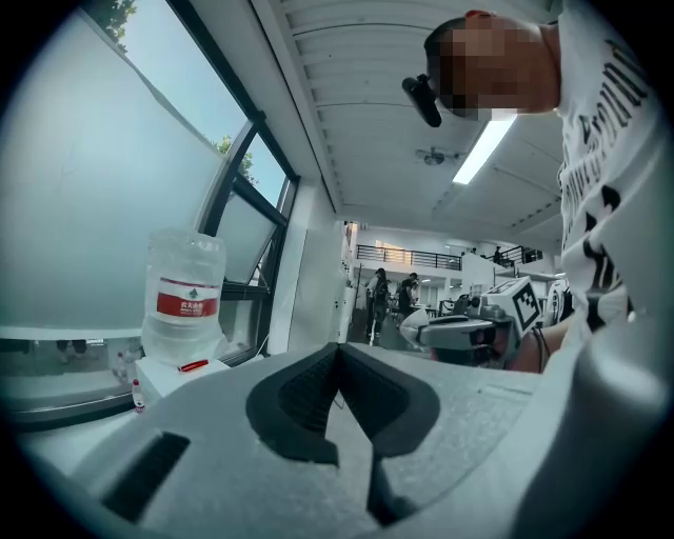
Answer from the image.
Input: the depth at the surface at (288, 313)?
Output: 162 cm
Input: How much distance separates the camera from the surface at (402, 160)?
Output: 172 cm
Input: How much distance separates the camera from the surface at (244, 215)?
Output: 127 cm
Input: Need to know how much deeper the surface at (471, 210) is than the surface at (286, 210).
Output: 42 cm
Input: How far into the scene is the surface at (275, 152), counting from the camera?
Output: 144 cm
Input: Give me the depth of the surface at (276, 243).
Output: 174 cm
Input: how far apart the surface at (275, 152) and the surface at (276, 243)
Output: 102 cm
